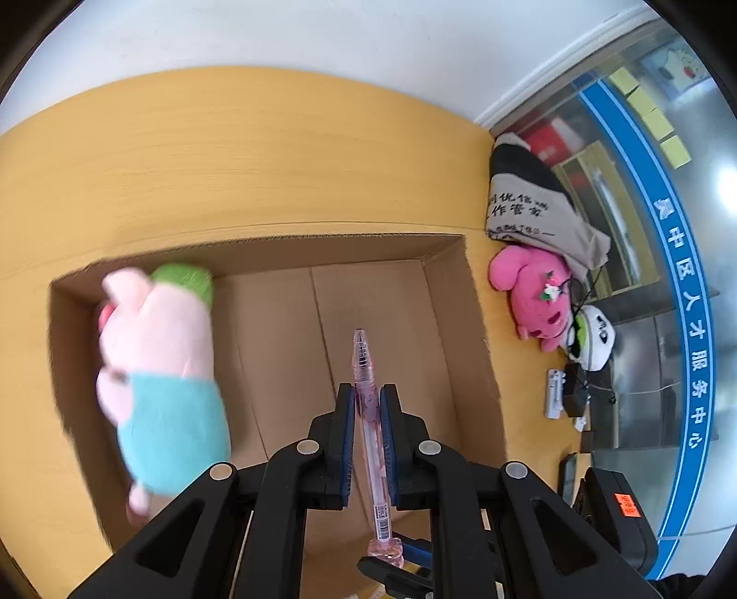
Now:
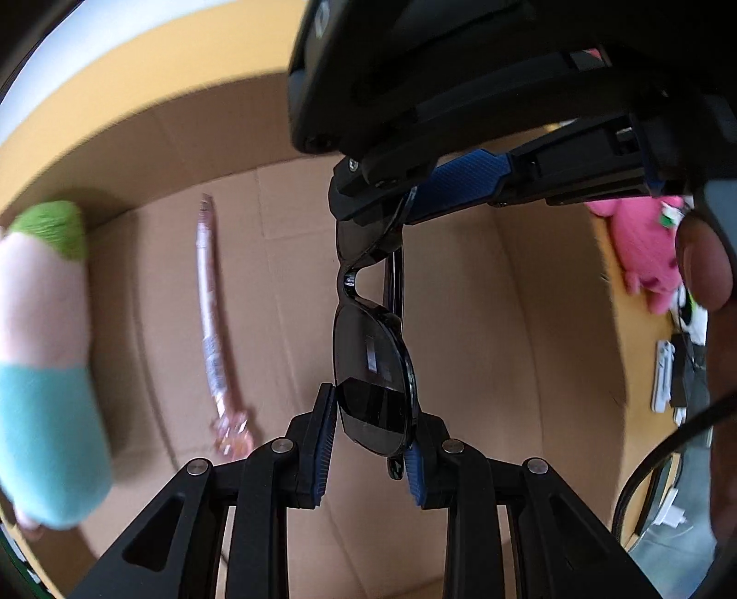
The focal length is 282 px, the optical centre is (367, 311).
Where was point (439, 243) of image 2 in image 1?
[412, 311]
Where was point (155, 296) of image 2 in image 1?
[253, 328]
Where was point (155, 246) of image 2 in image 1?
[250, 294]
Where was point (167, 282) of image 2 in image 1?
[262, 321]
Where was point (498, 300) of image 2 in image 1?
[441, 343]
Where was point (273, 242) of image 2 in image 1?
[329, 305]
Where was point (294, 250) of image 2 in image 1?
[341, 311]
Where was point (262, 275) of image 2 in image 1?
[324, 323]
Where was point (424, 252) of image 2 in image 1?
[405, 316]
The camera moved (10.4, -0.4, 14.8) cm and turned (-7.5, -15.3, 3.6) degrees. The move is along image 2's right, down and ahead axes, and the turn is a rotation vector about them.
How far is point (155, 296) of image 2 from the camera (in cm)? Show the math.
Same point in image 1: (253, 328)
Lens distortion: too large to triangulate
Estimated depth ≈ 15.5 cm
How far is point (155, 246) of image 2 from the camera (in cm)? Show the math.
Same point in image 1: (250, 294)
Lens distortion: too large to triangulate
Estimated depth ≈ 15.7 cm
